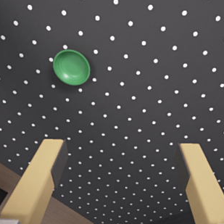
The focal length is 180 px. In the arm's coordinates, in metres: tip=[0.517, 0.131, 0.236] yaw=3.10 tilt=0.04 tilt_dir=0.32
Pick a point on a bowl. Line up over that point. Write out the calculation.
Bowl: pixel (71, 67)
Going straight down, the gripper lands at: (131, 41)
Gap right in the picture ≈ -0.134 m
Gap up in the picture ≈ -0.064 m
Picture right, in the arm's axes = (cos(yaw), sin(yaw)) = (cos(3.10), sin(3.10)) = (-0.999, 0.042)
Picture up, in the arm's axes = (-sin(yaw), cos(yaw)) = (-0.042, -0.999)
Move = gap right × picture right + gap up × picture up = -0.134 × (-0.999, 0.042) + (-0.064) × (-0.042, -0.999) = (0.137, 0.058) m
New position = tip + move = (0.517, 0.131) + (0.137, 0.058) = (0.654, 0.189) m
Length of the move = √(0.137² + 0.058²) = 0.149 m
Lined up to begin with (within 0.02 m)? 0.149 ≥ 0.02, so no
